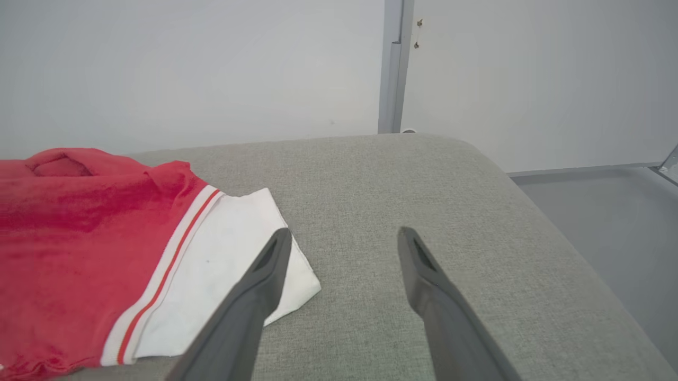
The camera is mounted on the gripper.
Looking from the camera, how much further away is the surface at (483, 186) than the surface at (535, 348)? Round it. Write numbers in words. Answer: thirteen centimetres
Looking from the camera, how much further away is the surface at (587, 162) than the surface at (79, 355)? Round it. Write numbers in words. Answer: sixty-seven centimetres
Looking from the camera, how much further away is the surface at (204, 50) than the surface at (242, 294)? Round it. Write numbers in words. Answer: thirty-six centimetres
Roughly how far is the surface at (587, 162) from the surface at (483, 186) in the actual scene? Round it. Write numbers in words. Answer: eighty-three centimetres
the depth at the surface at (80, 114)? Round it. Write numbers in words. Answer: forty-six centimetres
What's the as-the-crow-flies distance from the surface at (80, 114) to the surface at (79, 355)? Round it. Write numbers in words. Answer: fifty centimetres
